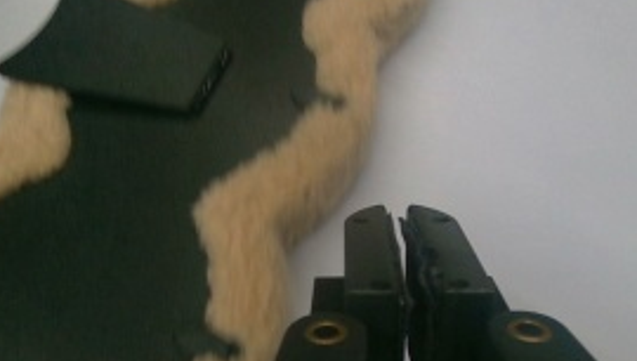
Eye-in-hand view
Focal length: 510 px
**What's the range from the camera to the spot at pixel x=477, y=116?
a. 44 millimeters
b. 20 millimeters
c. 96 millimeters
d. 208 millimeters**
d.

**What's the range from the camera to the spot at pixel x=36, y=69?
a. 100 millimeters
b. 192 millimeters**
b.

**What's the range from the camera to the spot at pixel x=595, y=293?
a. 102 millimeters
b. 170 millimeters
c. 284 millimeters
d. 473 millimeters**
b.

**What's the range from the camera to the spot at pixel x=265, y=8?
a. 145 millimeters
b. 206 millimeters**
b.

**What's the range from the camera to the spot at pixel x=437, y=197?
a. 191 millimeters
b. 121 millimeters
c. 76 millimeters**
a.

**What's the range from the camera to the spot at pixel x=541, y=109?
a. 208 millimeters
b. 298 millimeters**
a.

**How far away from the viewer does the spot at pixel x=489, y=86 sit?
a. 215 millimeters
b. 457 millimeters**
a.

